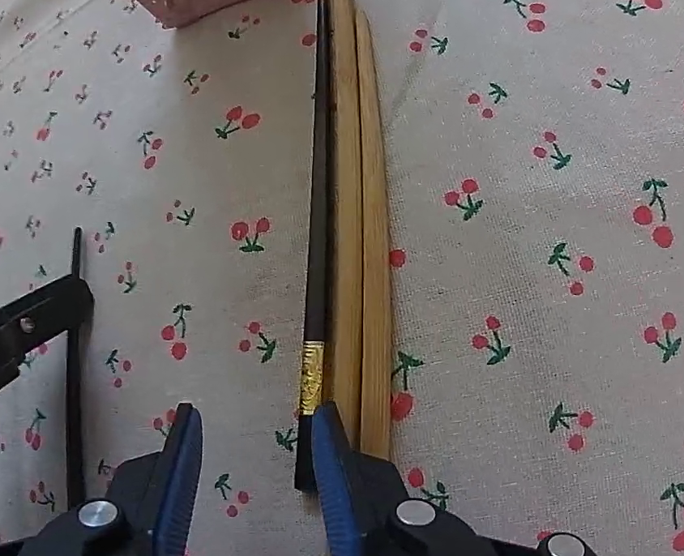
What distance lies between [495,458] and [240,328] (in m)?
0.08

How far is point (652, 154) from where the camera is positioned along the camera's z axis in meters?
0.12

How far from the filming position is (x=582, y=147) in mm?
126

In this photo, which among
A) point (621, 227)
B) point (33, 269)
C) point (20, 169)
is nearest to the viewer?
point (621, 227)

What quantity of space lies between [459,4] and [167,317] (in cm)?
14.7

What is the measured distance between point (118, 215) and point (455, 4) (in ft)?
0.49

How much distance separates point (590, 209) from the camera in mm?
122

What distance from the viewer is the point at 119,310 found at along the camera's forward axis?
16.9 centimetres

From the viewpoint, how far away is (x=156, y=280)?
6.53 inches

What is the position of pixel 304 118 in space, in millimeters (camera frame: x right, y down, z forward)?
(-11, -53, 160)

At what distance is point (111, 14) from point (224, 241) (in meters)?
0.17

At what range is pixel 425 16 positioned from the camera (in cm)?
15.3

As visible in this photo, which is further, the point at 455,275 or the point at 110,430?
the point at 110,430

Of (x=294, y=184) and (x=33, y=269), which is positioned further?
(x=33, y=269)

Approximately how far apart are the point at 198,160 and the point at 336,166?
0.06 meters

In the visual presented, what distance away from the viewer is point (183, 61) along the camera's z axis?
7.45 inches

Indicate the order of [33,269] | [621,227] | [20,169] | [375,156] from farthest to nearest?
[20,169], [33,269], [375,156], [621,227]

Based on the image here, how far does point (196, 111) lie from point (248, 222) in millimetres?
56

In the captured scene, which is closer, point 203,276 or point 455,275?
point 455,275

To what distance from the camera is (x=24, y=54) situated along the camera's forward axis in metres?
0.25

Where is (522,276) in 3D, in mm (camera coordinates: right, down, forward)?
(47, -1, 125)

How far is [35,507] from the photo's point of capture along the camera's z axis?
6.42 inches

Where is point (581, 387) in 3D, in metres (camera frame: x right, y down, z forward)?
(0.061, 0.026, 0.113)
